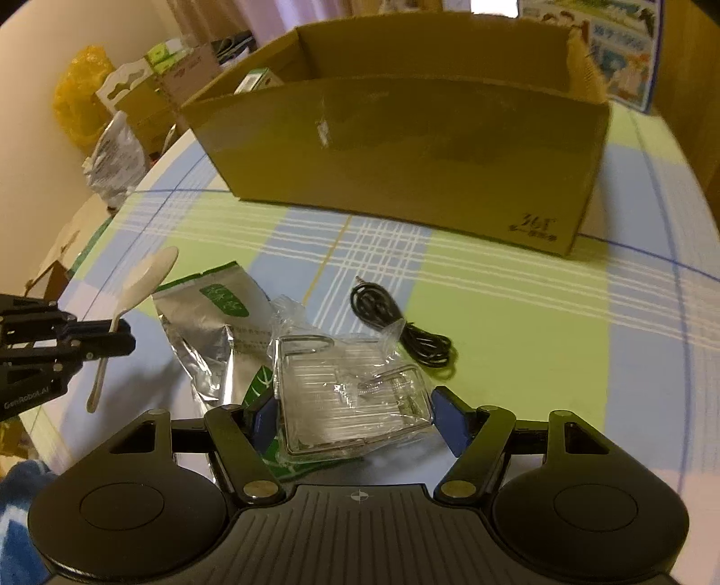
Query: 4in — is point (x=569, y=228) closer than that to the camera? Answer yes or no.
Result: No.
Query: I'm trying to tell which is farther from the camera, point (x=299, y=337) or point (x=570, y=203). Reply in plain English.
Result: Point (x=570, y=203) is the more distant one.
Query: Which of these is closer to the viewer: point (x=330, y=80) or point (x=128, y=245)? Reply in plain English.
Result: It's point (x=330, y=80).
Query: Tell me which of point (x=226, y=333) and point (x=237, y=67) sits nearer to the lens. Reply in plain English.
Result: Point (x=226, y=333).
